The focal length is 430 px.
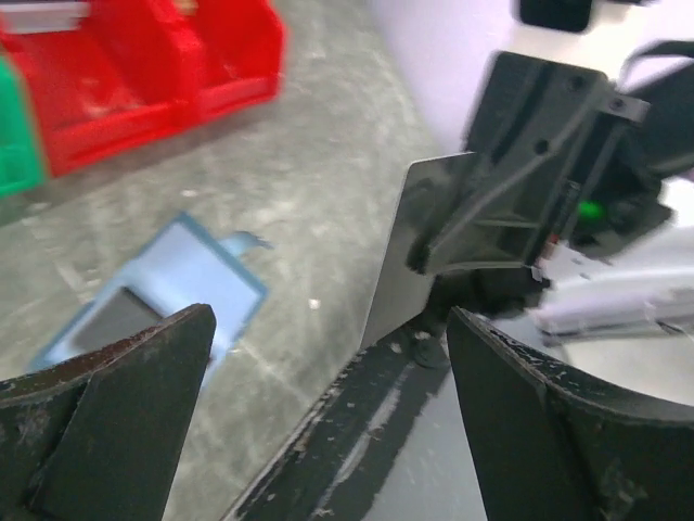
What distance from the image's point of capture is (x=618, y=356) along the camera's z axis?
903 millimetres

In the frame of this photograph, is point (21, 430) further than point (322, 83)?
No

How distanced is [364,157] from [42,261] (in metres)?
0.394

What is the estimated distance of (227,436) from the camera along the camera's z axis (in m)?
0.334

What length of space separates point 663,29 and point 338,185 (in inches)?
18.81

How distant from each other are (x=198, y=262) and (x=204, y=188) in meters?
0.070

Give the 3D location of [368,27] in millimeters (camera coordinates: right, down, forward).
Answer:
(35, -375, 672)

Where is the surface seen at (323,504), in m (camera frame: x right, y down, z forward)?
(-0.020, 0.212, 0.372)

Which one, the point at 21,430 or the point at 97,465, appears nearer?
the point at 21,430

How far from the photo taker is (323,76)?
1.813 feet

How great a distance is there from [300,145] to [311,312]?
0.192 m

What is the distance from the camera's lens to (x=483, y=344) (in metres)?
0.119

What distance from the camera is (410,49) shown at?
735mm

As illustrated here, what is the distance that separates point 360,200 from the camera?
53.6 centimetres

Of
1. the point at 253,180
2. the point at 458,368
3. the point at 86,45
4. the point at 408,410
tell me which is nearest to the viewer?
the point at 458,368

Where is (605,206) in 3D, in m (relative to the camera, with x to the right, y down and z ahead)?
(0.186, -0.041, 0.302)

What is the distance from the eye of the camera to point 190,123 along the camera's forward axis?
0.347 meters

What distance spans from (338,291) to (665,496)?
413mm

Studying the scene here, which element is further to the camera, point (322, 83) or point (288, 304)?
point (322, 83)

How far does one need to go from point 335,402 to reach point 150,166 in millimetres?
273

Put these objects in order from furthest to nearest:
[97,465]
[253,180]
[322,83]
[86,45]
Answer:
[322,83] > [253,180] > [86,45] > [97,465]

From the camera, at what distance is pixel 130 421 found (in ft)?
0.325

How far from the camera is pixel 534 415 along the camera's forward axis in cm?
8.9
